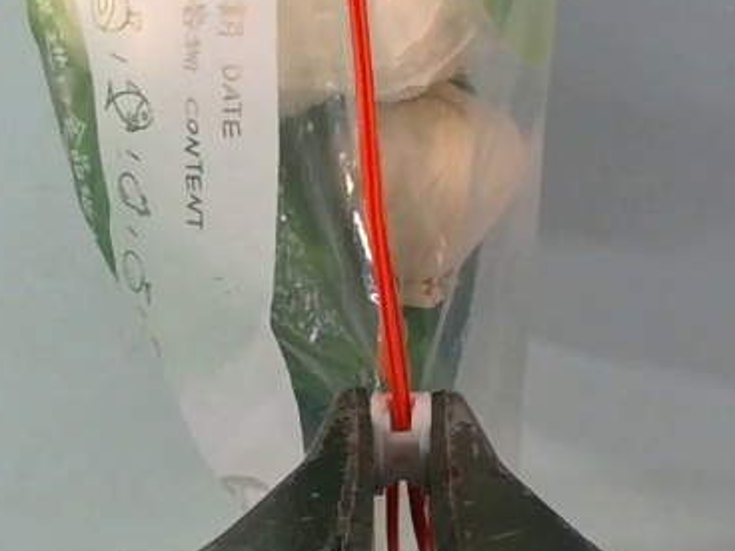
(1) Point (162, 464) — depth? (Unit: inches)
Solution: Approx. 14 in
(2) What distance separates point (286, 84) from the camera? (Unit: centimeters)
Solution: Approx. 15 cm
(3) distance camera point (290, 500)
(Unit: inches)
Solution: Approx. 4 in
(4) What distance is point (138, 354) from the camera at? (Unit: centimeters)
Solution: Approx. 35 cm
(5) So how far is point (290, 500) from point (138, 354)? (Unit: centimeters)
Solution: Approx. 26 cm
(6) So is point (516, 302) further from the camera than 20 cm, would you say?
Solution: Yes
